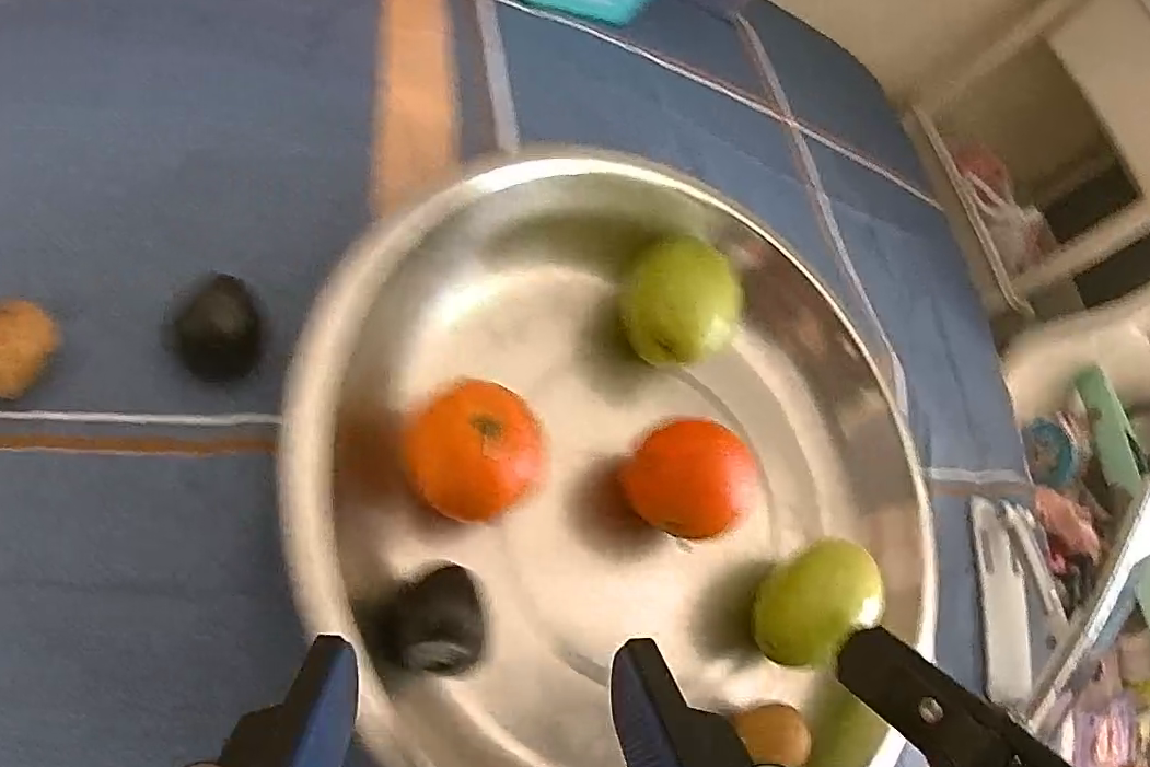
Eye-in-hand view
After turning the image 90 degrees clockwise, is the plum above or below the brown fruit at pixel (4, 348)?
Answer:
below
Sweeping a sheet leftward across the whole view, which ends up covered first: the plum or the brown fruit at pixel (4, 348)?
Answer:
the plum
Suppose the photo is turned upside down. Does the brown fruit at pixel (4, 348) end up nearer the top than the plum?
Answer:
no
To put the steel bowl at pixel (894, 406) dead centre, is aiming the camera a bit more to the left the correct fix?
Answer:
no
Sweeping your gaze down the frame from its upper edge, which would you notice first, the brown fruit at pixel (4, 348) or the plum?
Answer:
the brown fruit
